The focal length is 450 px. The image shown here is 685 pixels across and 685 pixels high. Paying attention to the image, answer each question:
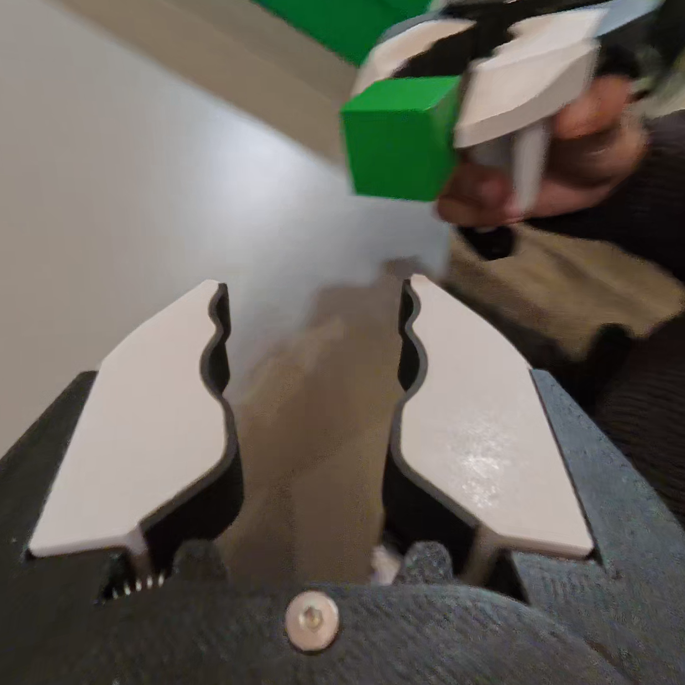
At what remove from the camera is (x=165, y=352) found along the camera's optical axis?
0.310 feet

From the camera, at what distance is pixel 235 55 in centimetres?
29.4

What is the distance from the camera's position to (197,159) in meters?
0.234

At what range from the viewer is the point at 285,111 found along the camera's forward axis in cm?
28.8

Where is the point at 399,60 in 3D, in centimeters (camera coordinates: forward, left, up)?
(14.6, -1.9, 9.7)

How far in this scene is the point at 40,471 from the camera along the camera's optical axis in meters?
0.070

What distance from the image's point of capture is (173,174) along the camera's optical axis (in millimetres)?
222

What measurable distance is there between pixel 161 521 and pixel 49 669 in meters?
0.020

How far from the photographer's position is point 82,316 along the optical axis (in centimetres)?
17.0

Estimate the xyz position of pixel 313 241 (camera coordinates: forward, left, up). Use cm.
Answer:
(24.5, 1.7, 5.8)

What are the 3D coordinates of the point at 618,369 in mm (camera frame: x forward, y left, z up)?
(311, -183, -16)

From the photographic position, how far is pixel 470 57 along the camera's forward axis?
17.5cm

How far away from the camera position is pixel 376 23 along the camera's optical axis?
12.91 inches
